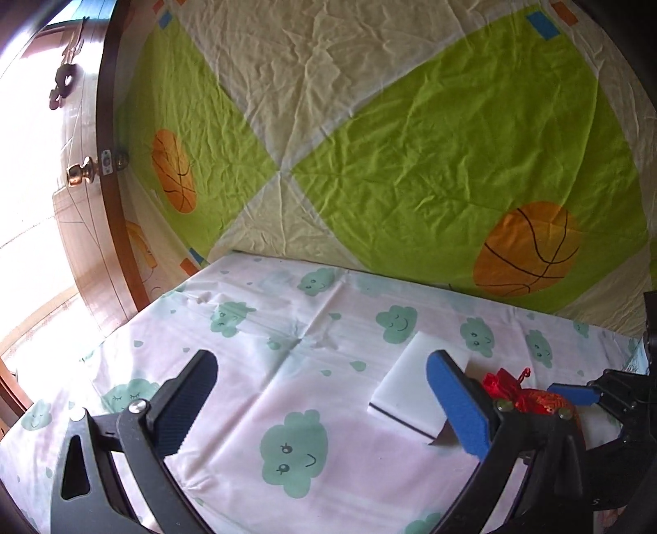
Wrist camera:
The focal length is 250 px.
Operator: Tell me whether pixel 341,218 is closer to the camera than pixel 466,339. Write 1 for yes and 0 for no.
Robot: 0
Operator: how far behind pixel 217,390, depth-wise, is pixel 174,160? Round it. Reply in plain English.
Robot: It's 17 cm farther away.
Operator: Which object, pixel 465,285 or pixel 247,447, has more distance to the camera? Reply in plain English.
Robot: The farther one is pixel 465,285.
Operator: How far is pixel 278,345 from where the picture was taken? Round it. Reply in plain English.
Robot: It's about 23 cm away.
